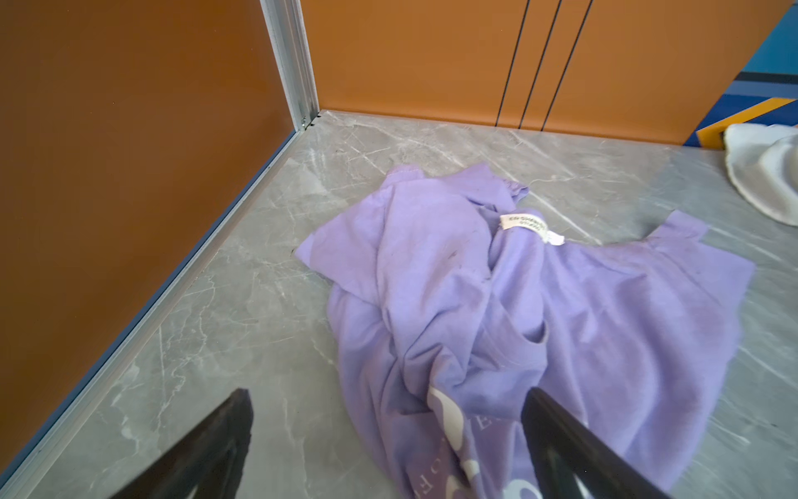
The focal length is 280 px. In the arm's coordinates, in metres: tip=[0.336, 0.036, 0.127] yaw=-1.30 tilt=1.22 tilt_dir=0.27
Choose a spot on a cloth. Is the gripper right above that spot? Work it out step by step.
Cloth: at (469, 312)
Spot straight below the gripper: (389, 451)
Gap right in the picture: about 0.050 m
Gap up in the picture: about 0.061 m
Picture right, in the arm's axes = (cos(yaw), sin(yaw)) = (cos(-1.30), sin(-1.30)) = (0.267, -0.964)
Picture up, in the arm's axes = (-sin(yaw), cos(yaw)) = (0.964, 0.267)
Move = gap right * picture right + gap up * picture up = 0.050 * (0.267, -0.964) + 0.061 * (0.964, 0.267) = (0.072, -0.032) m
Target = tip + move = (0.336, 0.036) + (0.072, -0.032) = (0.408, 0.004) m
Length of the move = sqrt(0.072^2 + (-0.032)^2) = 0.079 m
Lined up (within 0.02 m)? 0.079 >= 0.02, so no
